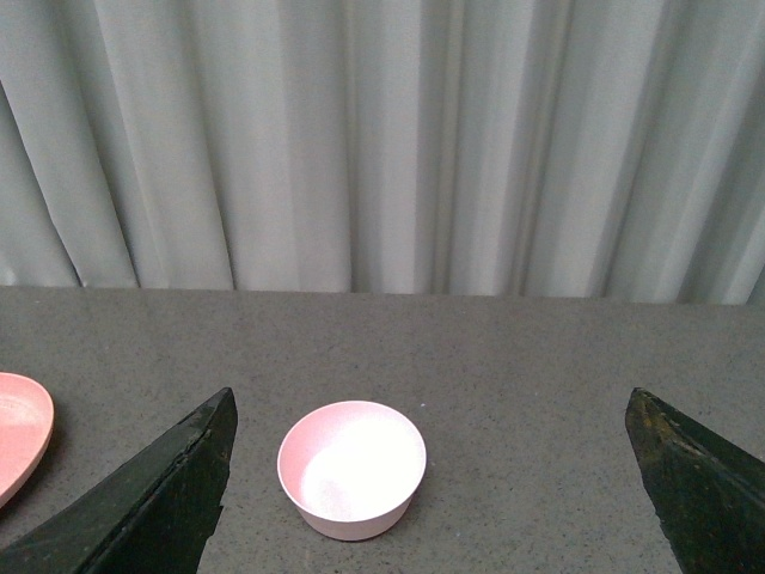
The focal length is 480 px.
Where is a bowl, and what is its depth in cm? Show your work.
Location: (352, 457)
Edges: (316, 529), (381, 405)
Size in the image = √((381 − 316)² + (529 − 405)²) = 140 px
Physical size ≈ 12.0 cm
Distance = focal length × physical size / size in the image = 480 × 12.0 / 140 = 41.1 cm
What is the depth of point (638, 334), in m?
0.629
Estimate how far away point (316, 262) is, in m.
0.694
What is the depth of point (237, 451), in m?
0.460
